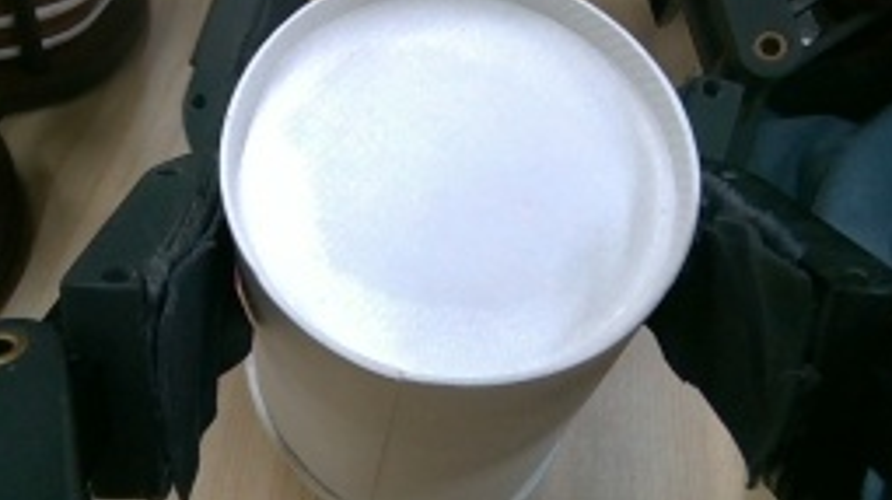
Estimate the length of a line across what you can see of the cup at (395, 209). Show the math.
Physical span ≈ 4.9 cm
Endpoints: (232, 100), (613, 356)
Span in the image = √((613 − 232)² + (356 − 100)²) = 459 px
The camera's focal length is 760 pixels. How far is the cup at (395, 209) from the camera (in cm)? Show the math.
Distance = focal length × physical span / span in the image = 760 × 4.9 / 459 = 8.1 cm
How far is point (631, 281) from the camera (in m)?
0.08
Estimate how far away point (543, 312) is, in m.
0.08
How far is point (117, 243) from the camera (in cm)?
7.8
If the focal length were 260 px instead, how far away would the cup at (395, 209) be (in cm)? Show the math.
Distance = focal length × physical span / span in the image = 260 × 4.9 / 459 = 2.8 cm
